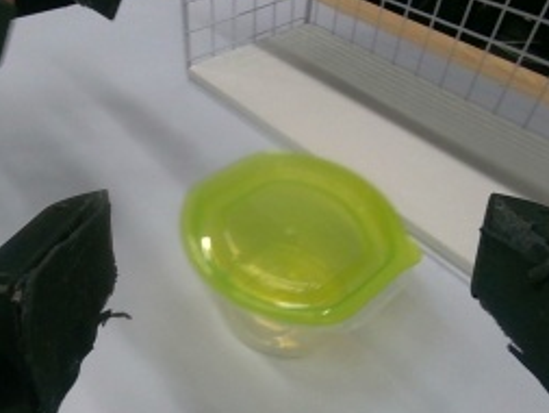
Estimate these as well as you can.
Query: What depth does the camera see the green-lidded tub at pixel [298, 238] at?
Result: roughly 228 mm
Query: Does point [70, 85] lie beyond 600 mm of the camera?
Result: no
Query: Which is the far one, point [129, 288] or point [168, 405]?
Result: point [129, 288]
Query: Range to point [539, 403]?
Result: roughly 241 mm
